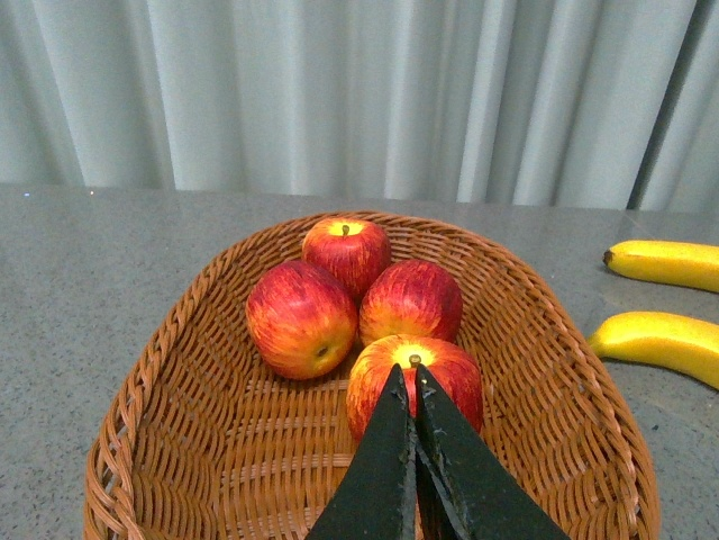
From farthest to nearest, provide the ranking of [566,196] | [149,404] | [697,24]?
1. [566,196]
2. [697,24]
3. [149,404]

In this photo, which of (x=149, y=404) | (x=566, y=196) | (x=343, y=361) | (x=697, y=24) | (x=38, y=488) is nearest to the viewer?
(x=149, y=404)

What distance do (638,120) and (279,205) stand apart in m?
0.47

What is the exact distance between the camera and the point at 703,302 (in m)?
0.42

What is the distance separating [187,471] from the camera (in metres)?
0.21

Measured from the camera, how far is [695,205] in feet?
2.12

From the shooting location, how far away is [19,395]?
0.29 meters

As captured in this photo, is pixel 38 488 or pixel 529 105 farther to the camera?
pixel 529 105

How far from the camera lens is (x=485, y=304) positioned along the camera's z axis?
0.34m

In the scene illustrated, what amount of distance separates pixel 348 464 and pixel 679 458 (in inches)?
7.79

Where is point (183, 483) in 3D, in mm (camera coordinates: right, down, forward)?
(-81, 95, 205)

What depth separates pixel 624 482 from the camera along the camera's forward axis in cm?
17.8

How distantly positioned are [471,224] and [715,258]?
24.7cm

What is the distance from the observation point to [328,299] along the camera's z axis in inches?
10.76

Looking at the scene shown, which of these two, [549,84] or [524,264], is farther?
[549,84]

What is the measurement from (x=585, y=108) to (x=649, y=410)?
1.429 ft

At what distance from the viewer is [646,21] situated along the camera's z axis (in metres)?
0.52

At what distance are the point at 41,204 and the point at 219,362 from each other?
455 mm

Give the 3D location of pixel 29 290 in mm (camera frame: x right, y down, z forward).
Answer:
(-291, 13, 392)

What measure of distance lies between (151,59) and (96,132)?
12.1 centimetres

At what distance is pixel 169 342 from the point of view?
0.780 feet

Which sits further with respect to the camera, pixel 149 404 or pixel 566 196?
pixel 566 196

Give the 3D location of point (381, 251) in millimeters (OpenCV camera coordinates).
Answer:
(16, -18, 328)
